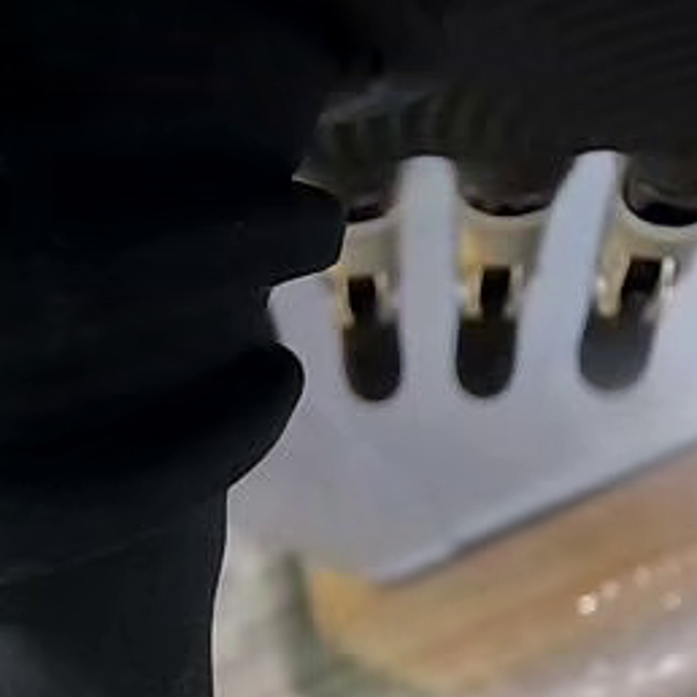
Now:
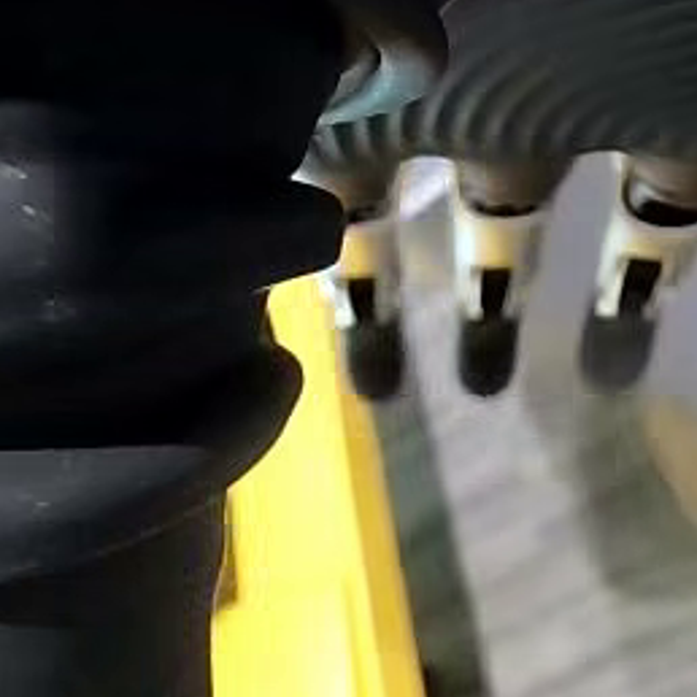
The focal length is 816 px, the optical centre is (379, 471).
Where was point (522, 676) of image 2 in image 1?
out of view
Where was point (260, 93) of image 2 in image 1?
on the gripper
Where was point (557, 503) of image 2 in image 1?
[259, 605]
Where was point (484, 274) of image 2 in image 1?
on the gripper
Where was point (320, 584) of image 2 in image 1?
out of view
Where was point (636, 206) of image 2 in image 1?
on the gripper
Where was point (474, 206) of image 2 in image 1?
on the gripper
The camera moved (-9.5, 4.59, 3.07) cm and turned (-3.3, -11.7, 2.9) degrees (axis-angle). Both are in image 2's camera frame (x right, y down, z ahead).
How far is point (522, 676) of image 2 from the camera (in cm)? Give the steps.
Match in image 1: out of view, so can't triangulate
Depth ≈ 60.9 cm
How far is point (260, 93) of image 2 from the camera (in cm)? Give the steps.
Match in image 1: it moves with the camera, so can't triangulate
Depth ≈ 5.1 cm
